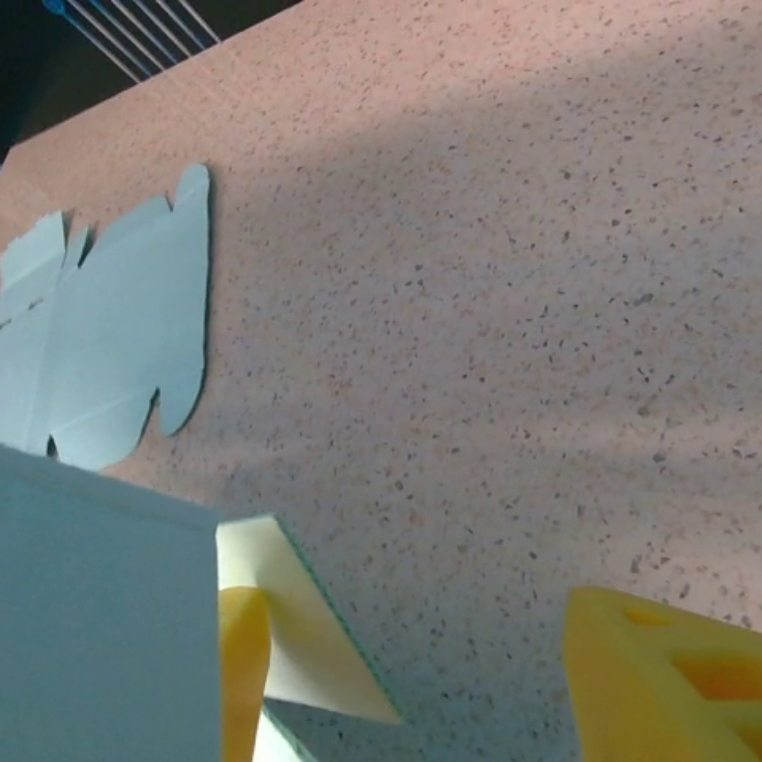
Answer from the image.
Question: How far left/right must the TCP travel to sit in line with the flat sheet at pixel (x=102, y=342) (mm)?
Answer: Left: 212 mm.

Question: Looking down the gripper's axis, how far ahead of the tips is the flat sheet at pixel (x=102, y=342) (mm)?
Answer: 327 mm.

